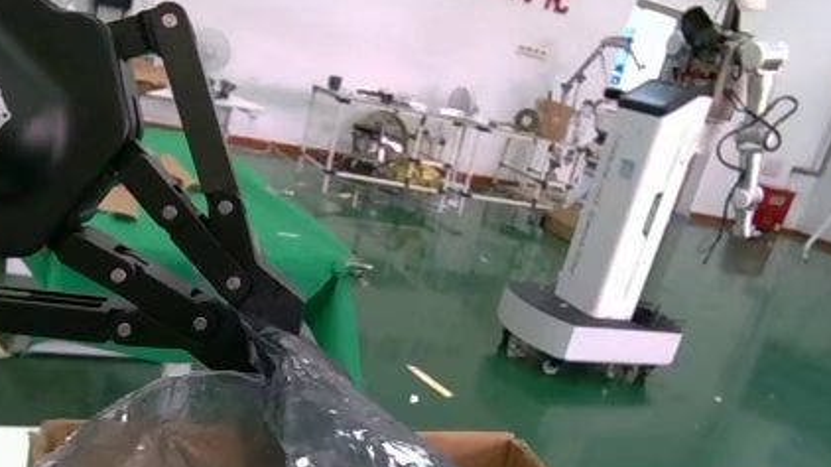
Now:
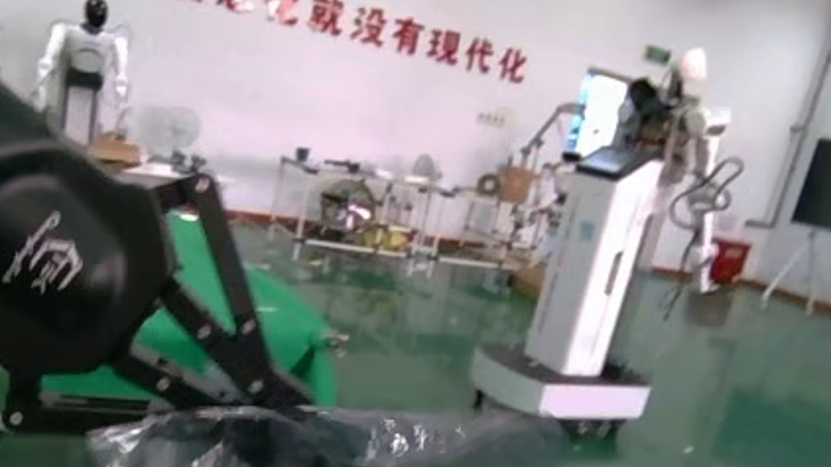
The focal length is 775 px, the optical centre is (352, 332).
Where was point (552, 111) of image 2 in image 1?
[596, 45]
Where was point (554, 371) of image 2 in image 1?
[584, 313]
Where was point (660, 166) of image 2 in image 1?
[709, 102]
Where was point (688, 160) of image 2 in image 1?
[739, 96]
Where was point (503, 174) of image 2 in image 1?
[541, 109]
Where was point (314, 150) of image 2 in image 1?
[346, 79]
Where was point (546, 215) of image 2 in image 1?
[584, 154]
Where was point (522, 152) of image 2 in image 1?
[563, 87]
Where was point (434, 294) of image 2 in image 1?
[464, 232]
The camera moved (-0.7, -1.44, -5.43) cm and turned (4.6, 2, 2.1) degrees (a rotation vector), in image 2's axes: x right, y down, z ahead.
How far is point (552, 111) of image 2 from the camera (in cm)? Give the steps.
Match in image 1: (596, 45)
Lens distortion: small
Corrected for the turn = (596, 45) rotated by (-4.6, -2, -2.1) degrees = (552, 108)
Parallax in y = 108 - 111 = -3 px, too small to triangulate
Depth: about 635.8 cm
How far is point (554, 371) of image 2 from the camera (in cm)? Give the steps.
Match in image 1: (584, 313)
Lens distortion: small
Corrected for the turn = (584, 313) rotated by (-4.6, -2, -2.1) degrees = (555, 367)
Parallax in y = 367 - 371 = -4 px, too small to triangulate
Depth: about 316.1 cm
